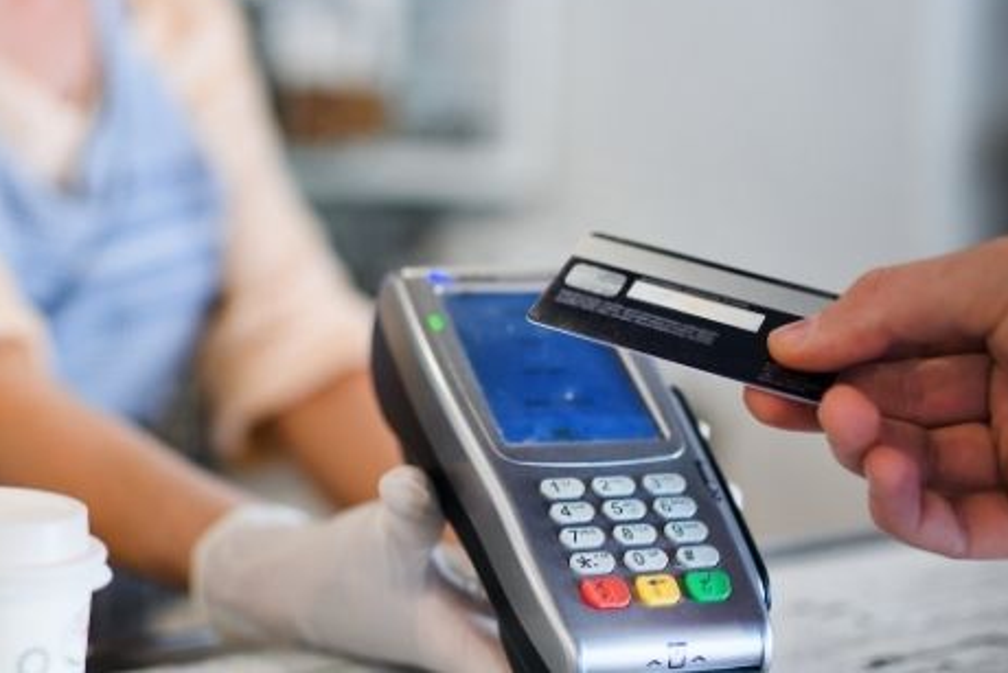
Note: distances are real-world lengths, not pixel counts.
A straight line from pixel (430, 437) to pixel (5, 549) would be 13.5 cm long.
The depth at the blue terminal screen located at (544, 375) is 75.3 cm.
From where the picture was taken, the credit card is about 69.4 cm away.
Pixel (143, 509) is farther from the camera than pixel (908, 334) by 21.5 cm.
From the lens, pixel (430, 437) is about 72.4 cm away.
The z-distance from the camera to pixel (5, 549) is 64.4 cm.
